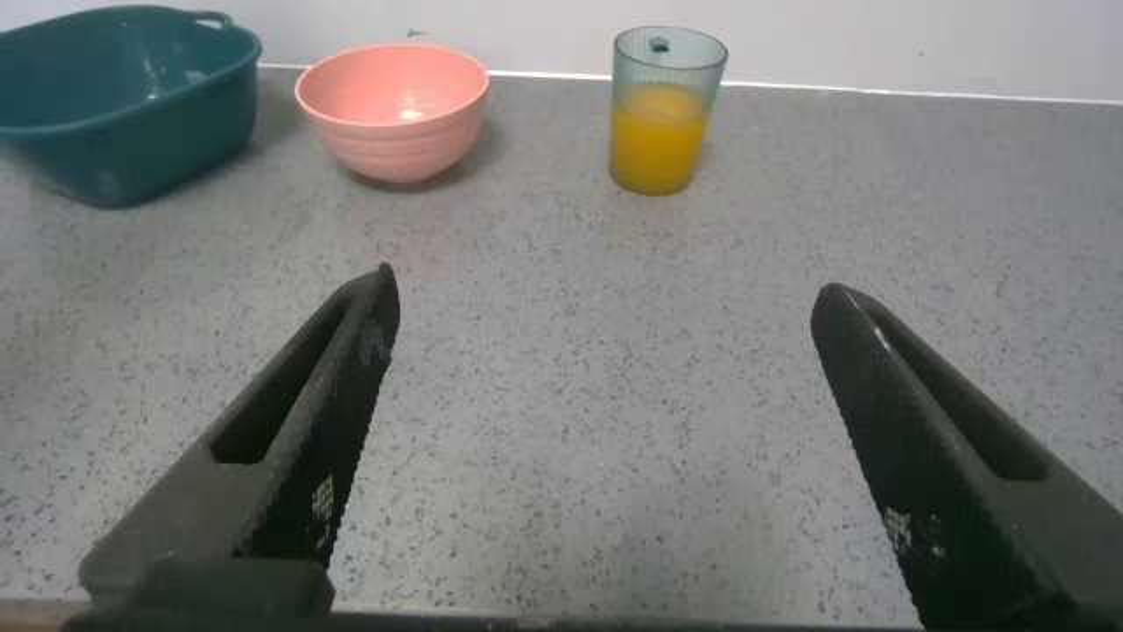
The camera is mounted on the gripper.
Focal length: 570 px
In this image, the depth of the orange liquid is roughly 42 cm.
From the image, the width of the orange liquid is estimated at 7 cm.
The real-world distance between the orange liquid at 660,116 and the pink bowl at 392,97 is approximately 25 cm.
